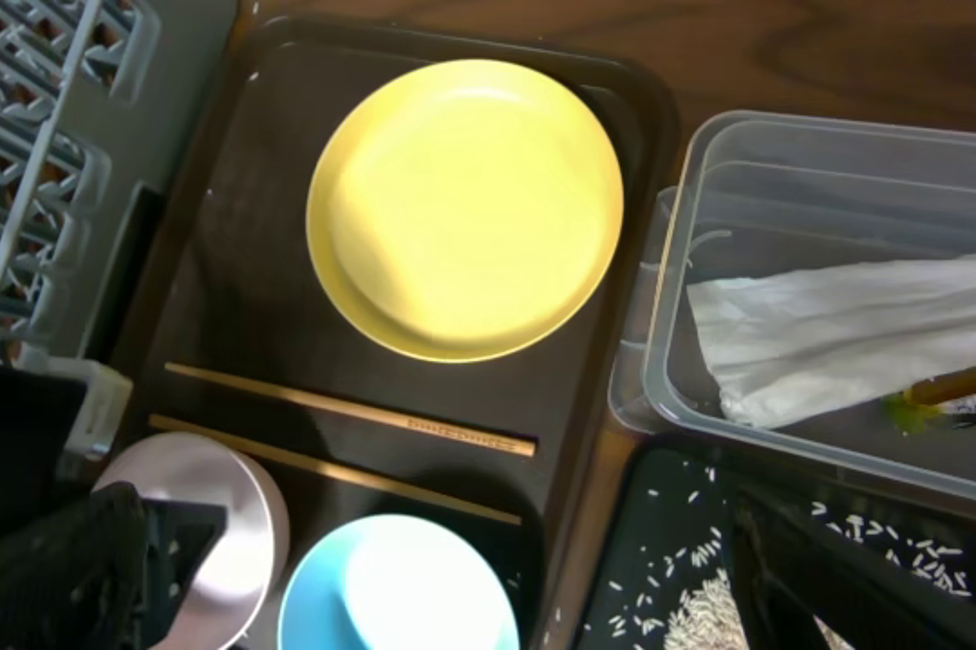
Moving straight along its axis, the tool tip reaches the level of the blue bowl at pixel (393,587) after 0.160 meters.
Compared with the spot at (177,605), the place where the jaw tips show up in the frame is higher.
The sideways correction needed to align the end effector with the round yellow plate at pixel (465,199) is 0.022 meters right.
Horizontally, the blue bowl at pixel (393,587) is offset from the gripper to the left.
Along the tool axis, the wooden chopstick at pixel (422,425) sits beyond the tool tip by 0.215 meters.
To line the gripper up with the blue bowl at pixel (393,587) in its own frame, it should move 0.020 meters left and 0.195 meters down.
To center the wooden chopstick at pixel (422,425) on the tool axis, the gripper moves 0.004 meters left and 0.126 meters down.
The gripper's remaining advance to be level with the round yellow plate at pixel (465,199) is 0.289 meters.
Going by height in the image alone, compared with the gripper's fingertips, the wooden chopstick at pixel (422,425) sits higher.
